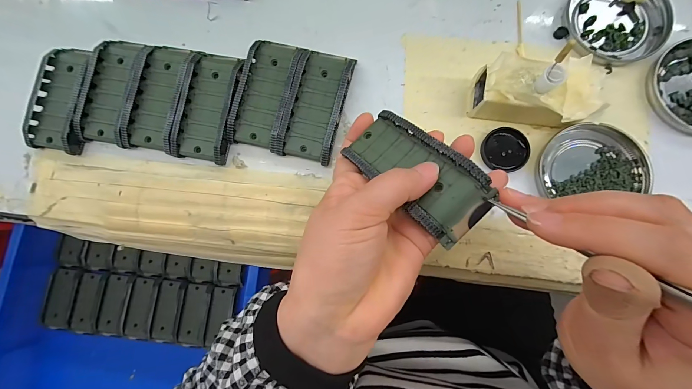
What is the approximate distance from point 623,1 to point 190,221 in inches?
16.05

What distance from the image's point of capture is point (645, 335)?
0.392ft

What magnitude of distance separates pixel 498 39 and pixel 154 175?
321mm

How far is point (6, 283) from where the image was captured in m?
0.421

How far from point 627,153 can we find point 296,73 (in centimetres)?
27.0

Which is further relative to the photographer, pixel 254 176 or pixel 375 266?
pixel 254 176

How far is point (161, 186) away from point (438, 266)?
238mm

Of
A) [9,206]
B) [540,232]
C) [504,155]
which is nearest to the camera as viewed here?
[540,232]

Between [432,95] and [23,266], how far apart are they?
618 mm

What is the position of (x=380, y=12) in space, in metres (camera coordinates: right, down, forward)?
(0.031, -0.164, 0.262)

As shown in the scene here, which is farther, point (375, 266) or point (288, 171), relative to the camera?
point (288, 171)

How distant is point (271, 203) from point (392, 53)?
167 millimetres

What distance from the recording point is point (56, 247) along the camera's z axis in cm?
47.4

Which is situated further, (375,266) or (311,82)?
(311,82)

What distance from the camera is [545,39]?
24.8cm

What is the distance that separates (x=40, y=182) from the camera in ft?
0.848

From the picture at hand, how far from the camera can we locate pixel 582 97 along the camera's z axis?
0.676 feet

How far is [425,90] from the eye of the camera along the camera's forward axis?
248 millimetres

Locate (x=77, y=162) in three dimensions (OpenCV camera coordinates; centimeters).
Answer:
(-24.0, -2.8, 26.0)

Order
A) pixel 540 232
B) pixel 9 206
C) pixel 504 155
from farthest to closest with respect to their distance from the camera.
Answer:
pixel 9 206 → pixel 504 155 → pixel 540 232

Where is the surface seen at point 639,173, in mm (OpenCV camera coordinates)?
(226, -16, 224)

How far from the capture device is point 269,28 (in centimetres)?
26.3

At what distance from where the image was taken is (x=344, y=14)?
0.263 m
